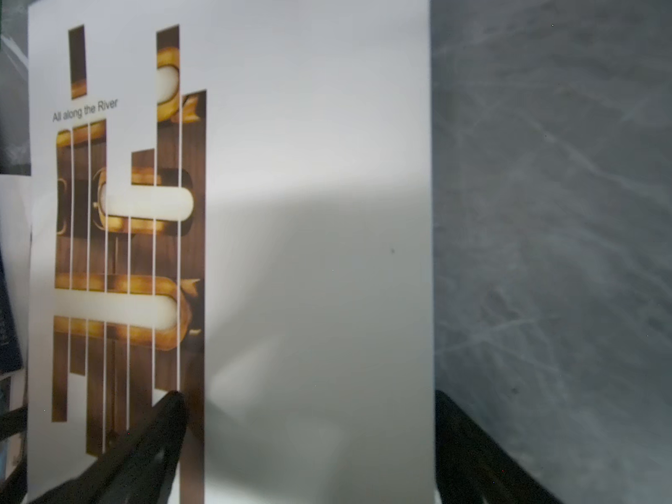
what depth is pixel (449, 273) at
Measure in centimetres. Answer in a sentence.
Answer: Pixel (449, 273) appears at a camera distance of 10.2 centimeters.
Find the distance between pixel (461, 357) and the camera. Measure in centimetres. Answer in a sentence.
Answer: Pixel (461, 357) has a depth from the camera of 10.1 centimeters.
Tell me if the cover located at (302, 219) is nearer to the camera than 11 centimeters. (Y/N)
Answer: Y.
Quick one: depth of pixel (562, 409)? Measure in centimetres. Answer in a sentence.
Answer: The depth of pixel (562, 409) is 9.6 centimeters.
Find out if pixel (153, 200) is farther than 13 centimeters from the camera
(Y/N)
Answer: N.
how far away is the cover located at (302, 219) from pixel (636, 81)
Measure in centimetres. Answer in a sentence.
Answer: The 3D distance between pixel (636, 81) and the cover located at (302, 219) comes to 10.2 centimeters.
